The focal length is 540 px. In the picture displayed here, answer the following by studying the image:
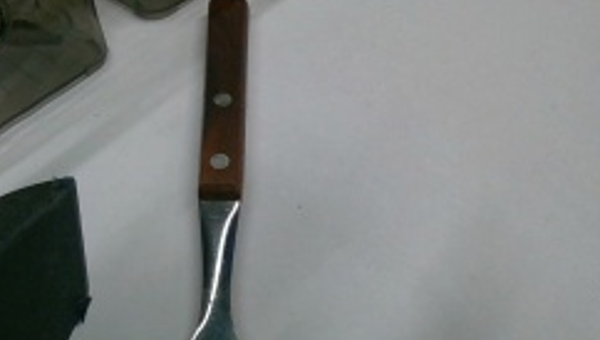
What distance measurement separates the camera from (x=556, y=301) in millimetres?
152

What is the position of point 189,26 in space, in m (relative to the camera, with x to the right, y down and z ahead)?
(-0.045, -0.059, 0.221)

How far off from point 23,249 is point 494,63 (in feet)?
0.62

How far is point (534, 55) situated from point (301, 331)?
0.15 meters

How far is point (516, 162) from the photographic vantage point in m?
0.18

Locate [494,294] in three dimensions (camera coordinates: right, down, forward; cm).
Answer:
(5.5, 3.5, 15.3)

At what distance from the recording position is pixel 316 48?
21.5 centimetres

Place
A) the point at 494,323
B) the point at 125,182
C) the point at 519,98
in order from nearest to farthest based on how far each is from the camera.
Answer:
the point at 494,323, the point at 125,182, the point at 519,98

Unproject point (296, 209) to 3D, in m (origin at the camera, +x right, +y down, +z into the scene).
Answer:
(-0.001, 0.012, 0.168)

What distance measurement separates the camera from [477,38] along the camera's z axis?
0.22 meters

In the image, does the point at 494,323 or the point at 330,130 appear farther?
the point at 330,130

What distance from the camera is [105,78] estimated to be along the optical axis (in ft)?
0.66

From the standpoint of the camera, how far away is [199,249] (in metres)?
0.16

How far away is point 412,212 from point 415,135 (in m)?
0.03

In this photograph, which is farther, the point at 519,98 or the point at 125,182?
the point at 519,98

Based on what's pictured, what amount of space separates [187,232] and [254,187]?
2.6 centimetres

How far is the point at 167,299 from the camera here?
14.8cm

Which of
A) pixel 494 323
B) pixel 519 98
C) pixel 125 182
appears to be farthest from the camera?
pixel 519 98

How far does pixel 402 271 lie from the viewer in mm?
156

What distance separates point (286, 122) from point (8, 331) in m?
0.13

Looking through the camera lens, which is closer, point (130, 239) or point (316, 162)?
point (130, 239)

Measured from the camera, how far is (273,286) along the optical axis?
0.497 feet

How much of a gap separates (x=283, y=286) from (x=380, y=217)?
0.04 m
